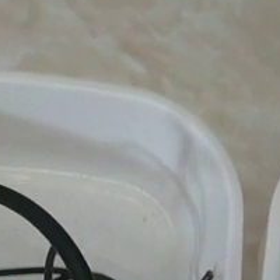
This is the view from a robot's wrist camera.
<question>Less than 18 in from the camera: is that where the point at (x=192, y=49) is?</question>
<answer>Yes.</answer>
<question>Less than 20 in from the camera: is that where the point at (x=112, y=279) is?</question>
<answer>Yes.</answer>
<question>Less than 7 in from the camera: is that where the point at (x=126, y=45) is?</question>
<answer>No.</answer>
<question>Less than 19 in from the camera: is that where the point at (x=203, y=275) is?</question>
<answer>Yes.</answer>
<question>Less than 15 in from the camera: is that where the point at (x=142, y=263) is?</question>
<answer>Yes.</answer>
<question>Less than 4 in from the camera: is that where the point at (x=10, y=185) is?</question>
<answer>No.</answer>
